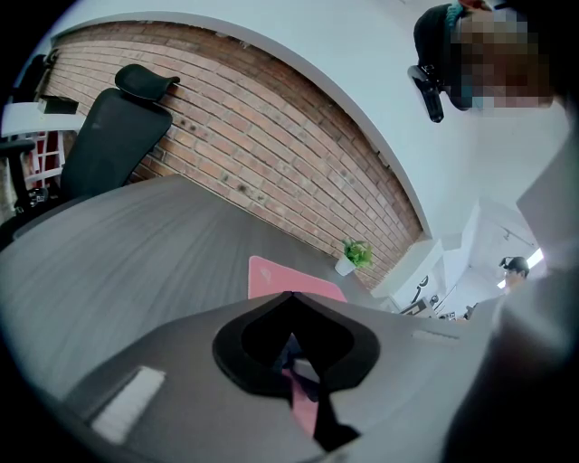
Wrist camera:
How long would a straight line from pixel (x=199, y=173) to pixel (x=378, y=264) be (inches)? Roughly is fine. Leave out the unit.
57
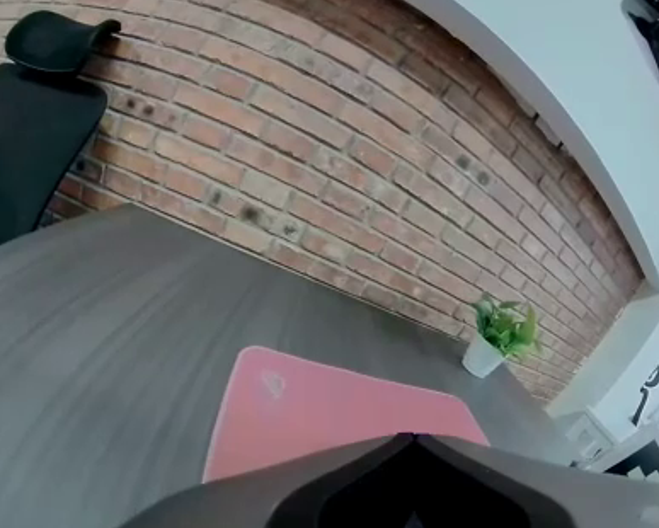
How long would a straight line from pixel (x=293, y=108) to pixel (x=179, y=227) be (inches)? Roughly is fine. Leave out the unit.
14
